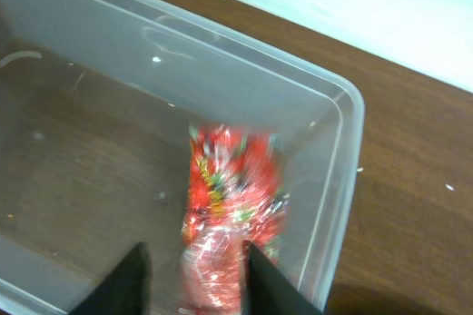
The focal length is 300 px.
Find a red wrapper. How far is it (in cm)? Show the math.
Location: (236, 207)
Endpoints: (185, 217), (283, 225)
Size in the image = sqrt((283 - 185)^2 + (225 - 217)^2) = 98 px
True size: about 7.6 cm
Distance from the camera = focal length * true size / size in the image = 300 * 7.6 / 98 = 23.3 cm
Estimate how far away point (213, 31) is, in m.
0.197
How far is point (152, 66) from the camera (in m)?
0.251
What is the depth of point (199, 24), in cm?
19.8
